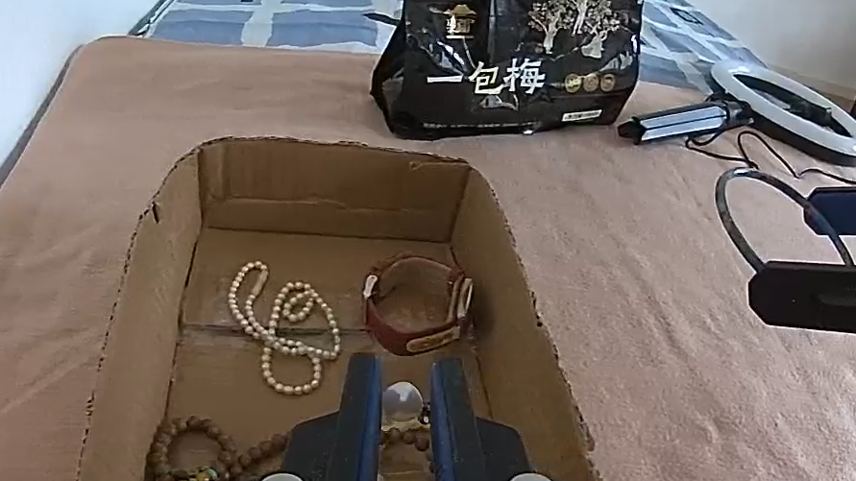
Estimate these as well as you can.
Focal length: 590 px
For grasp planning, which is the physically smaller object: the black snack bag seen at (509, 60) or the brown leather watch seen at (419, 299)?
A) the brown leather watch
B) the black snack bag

A

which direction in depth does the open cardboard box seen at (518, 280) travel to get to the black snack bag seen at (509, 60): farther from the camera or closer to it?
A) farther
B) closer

A

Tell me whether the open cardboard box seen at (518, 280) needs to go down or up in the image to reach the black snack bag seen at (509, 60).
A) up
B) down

A

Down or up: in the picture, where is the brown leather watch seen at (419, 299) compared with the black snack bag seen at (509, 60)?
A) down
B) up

A

